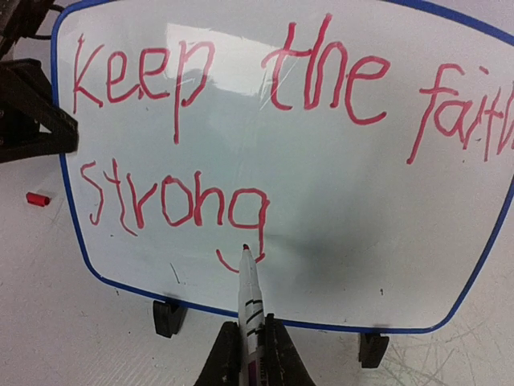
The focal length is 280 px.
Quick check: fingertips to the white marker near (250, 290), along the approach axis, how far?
1.8 centimeters

